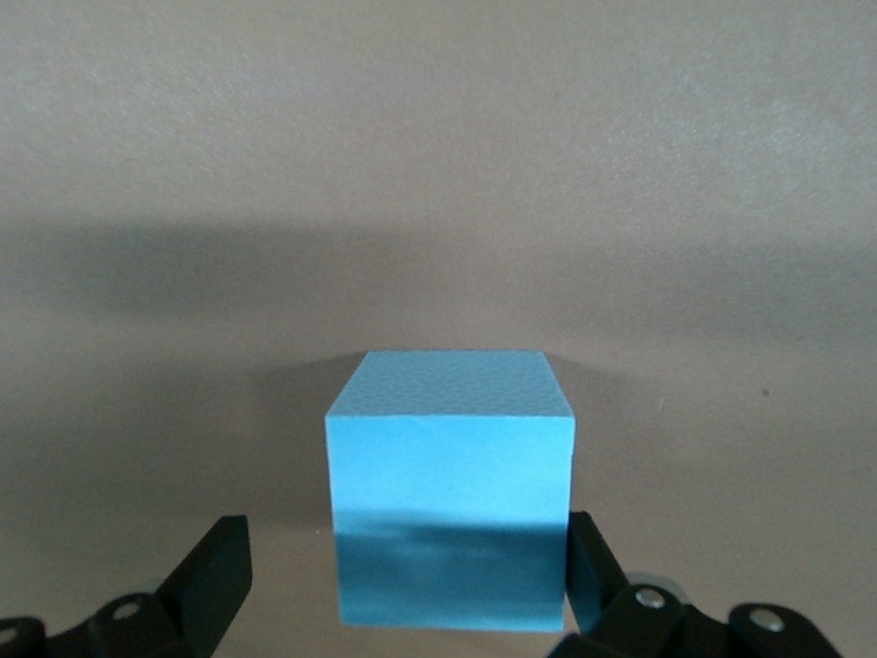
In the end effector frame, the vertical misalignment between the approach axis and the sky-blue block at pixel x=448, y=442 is 37 mm up.
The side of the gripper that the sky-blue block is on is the right.
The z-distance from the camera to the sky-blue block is 127 mm.
